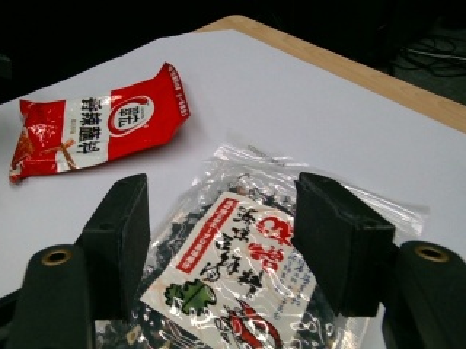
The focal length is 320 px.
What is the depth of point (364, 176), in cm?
30.4
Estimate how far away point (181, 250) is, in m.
0.251
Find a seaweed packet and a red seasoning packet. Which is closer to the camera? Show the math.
Seaweed packet: at (230, 294), depth ~ 21.9 cm
Red seasoning packet: at (80, 133), depth ~ 38.7 cm
Compare the depths: 21.9 < 38.7
Closer to the camera: seaweed packet
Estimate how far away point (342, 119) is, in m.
0.361
